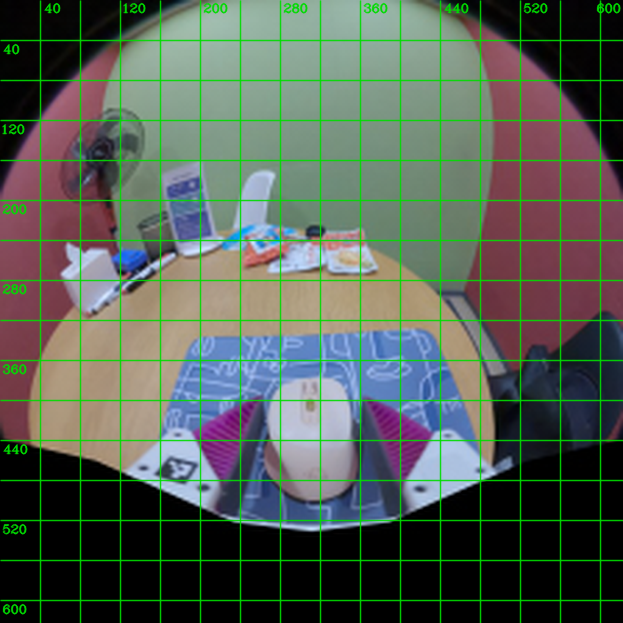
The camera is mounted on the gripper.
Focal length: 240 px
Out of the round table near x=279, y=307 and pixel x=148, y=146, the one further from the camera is pixel x=148, y=146.
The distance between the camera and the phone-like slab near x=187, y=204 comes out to 41.9 centimetres.
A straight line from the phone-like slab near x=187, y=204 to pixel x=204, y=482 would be 50.2 centimetres long.
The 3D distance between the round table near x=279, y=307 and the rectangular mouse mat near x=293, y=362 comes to 10.2 centimetres.
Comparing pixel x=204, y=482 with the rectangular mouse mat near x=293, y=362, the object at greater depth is the rectangular mouse mat near x=293, y=362.
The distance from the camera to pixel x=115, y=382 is 22.4 centimetres.
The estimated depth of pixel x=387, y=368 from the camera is 24.5 centimetres.
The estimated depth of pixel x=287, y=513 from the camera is 13.5 centimetres.
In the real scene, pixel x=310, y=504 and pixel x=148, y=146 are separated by 156.5 centimetres, point to point.
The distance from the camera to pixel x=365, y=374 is 24.1 centimetres.
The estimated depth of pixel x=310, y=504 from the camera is 14.1 centimetres.
